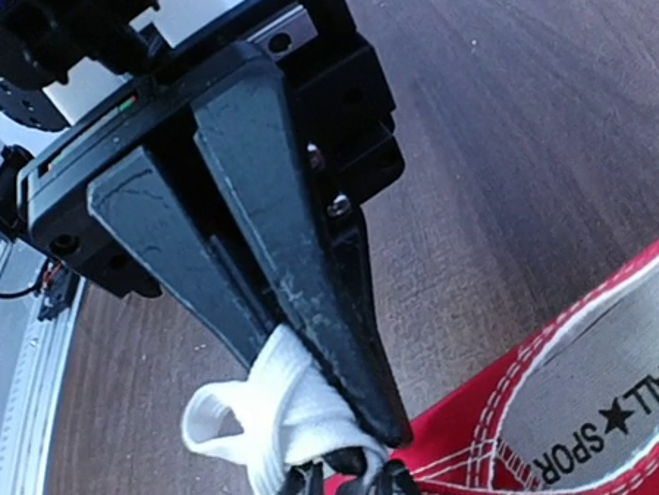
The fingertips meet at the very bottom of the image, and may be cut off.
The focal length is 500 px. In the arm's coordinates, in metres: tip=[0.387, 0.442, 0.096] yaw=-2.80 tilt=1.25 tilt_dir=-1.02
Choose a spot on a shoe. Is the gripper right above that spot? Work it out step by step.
Shoe: at (559, 461)
Going straight down, the gripper lands at: (348, 479)
Error right in the image ≈ 0.034 m
Error up in the image ≈ 0.008 m
Image right, in the arm's axes = (cos(yaw), sin(yaw)) = (cos(-2.80), sin(-2.80)) = (-0.942, -0.335)
Image up, in the arm's axes = (-sin(yaw), cos(yaw)) = (0.335, -0.942)
Move = error right · image right + error up · image up = 0.034 · (-0.942, -0.335) + 0.008 · (0.335, -0.942) = (-0.029, -0.019) m
New position = tip + move = (0.387, 0.442) + (-0.029, -0.019) = (0.358, 0.423) m
Distance to move = √((-0.029)² + (-0.019)²) = 0.035 m
Lined up (within 0.02 m)? 0.035 ≥ 0.02, so no
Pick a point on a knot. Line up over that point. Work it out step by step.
Knot: at (295, 420)
Going straight down, the gripper lands at: (348, 479)
Error right in the image ≈ 0.004 m
Error up in the image ≈ 0.006 m
Image right, in the arm's axes = (cos(yaw), sin(yaw)) = (cos(-2.80), sin(-2.80)) = (-0.942, -0.335)
Image up, in the arm's axes = (-sin(yaw), cos(yaw)) = (0.335, -0.942)
Move = error right · image right + error up · image up = 0.004 · (-0.942, -0.335) + 0.006 · (0.335, -0.942) = (-0.002, -0.007) m
New position = tip + move = (0.387, 0.442) + (-0.002, -0.007) = (0.385, 0.435) m
Distance to move = √((-0.002)² + (-0.007)²) = 0.007 m
Lined up before the move (within 0.02 m)? 0.007 < 0.02, so yes
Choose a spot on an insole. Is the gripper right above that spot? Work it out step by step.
Insole: at (595, 403)
Going straight down, the gripper lands at: (348, 479)
Error right in the image ≈ 0.047 m
Error up in the image ≈ 0.022 m
Image right, in the arm's axes = (cos(yaw), sin(yaw)) = (cos(-2.80), sin(-2.80)) = (-0.942, -0.335)
Image up, in the arm's axes = (-sin(yaw), cos(yaw)) = (0.335, -0.942)
Move = error right · image right + error up · image up = 0.047 · (-0.942, -0.335) + 0.022 · (0.335, -0.942) = (-0.037, -0.036) m
New position = tip + move = (0.387, 0.442) + (-0.037, -0.036) = (0.350, 0.406) m
Distance to move = √((-0.037)² + (-0.036)²) = 0.052 m
Lined up (within 0.02 m)? 0.052 ≥ 0.02, so no
